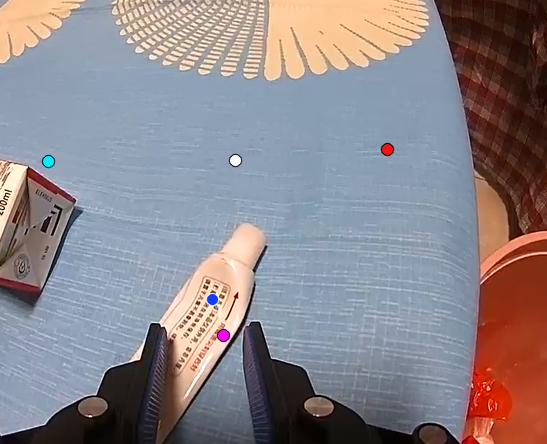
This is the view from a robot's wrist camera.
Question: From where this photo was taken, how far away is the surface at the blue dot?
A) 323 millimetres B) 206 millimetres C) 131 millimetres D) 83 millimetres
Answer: C)

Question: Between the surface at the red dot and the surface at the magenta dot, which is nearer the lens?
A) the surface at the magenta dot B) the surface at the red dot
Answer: A)

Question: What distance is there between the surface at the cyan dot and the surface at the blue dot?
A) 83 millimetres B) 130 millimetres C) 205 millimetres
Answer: B)

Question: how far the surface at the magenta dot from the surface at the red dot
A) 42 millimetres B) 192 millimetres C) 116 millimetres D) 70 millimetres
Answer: C)

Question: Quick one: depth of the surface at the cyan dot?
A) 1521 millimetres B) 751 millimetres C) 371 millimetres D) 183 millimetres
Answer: D)

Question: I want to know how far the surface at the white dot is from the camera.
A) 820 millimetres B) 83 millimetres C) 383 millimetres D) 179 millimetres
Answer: D)

